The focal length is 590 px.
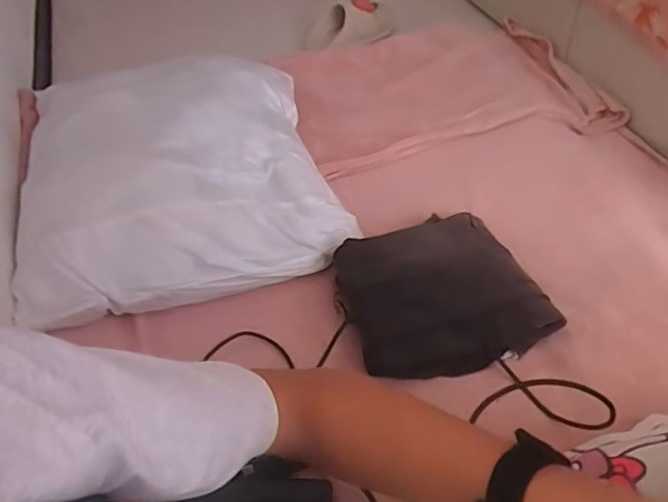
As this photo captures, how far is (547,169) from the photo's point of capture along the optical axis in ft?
3.000

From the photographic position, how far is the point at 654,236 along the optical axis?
0.779m

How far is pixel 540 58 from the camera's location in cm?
114.9

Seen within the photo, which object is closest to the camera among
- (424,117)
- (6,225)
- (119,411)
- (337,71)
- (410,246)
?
(119,411)

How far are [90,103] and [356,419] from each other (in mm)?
760

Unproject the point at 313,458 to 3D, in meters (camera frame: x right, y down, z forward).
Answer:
(-0.013, 0.134, 0.381)

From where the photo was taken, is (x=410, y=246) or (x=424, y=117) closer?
(x=410, y=246)

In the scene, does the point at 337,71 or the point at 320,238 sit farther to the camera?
the point at 337,71

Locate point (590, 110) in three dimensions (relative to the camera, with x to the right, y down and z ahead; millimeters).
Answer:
(482, -262, 1081)

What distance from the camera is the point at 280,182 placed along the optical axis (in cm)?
83.0

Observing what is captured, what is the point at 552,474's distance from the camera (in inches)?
12.05

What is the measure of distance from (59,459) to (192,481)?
0.090 meters

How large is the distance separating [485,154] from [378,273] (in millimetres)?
356

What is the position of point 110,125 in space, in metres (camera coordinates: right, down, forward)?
(-0.328, -0.185, 0.878)

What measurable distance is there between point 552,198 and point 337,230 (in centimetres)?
32.9

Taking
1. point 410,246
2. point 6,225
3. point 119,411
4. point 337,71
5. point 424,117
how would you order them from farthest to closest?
point 337,71 → point 424,117 → point 6,225 → point 410,246 → point 119,411

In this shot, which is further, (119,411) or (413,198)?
(413,198)

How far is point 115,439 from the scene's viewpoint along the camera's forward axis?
0.921 feet

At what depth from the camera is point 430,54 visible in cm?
112.1

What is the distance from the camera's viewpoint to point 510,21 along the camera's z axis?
1.295m

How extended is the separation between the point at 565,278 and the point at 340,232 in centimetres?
30.5

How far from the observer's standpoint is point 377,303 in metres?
0.685

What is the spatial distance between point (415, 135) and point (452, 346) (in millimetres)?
424
